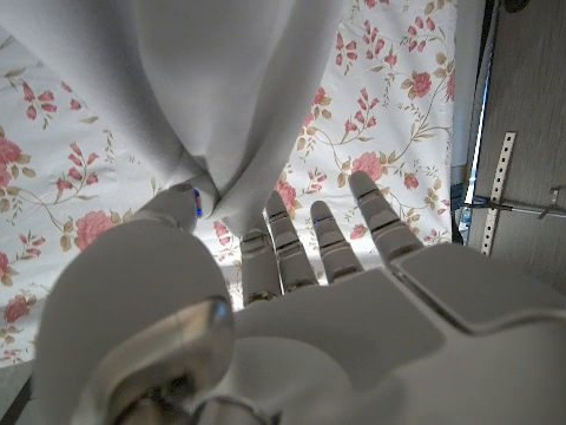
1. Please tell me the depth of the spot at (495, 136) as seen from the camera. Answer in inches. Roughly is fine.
Around 58 inches.
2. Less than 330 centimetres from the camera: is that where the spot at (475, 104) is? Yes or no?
Yes
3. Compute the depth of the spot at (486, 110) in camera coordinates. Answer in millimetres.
It's 1493 millimetres away.
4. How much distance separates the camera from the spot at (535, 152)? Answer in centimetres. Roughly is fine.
134 centimetres.
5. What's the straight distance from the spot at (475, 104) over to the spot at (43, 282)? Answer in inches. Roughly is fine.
Looks like 75 inches.
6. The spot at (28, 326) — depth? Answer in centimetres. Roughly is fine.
48 centimetres from the camera.
